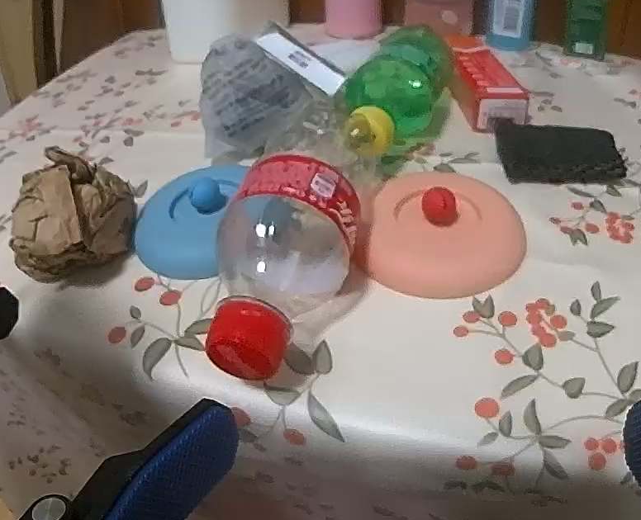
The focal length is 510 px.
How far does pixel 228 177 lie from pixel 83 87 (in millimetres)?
337

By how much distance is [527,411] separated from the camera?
0.183m

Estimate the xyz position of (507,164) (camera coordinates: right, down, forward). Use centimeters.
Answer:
(11.6, -6.1, 29.9)

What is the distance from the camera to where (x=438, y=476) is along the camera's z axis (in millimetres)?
189

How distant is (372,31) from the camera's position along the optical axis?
52.4 cm

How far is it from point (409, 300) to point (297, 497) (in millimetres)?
140

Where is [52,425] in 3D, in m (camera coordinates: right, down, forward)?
(-0.262, 0.151, 0.417)

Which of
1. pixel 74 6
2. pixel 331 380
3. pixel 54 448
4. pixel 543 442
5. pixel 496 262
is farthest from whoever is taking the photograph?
pixel 74 6

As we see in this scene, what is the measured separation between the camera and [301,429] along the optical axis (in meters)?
0.200

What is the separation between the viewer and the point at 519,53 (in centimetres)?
47.0

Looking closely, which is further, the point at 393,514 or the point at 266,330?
the point at 393,514

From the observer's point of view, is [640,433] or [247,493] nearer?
[640,433]

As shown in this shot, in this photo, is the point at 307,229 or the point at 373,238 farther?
the point at 373,238

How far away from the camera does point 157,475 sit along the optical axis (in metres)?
0.087

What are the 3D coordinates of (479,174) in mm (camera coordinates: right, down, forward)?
(100, -55, 307)

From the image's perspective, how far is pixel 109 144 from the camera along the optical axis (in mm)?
391

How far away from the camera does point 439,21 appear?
1.523ft

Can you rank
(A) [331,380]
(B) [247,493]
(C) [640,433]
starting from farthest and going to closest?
(B) [247,493], (A) [331,380], (C) [640,433]

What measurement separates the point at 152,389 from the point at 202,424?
135 mm

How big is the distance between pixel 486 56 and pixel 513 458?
1.095 ft

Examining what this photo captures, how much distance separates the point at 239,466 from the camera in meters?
0.260

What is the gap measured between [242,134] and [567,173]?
0.688ft

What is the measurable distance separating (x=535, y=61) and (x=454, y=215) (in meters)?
0.304
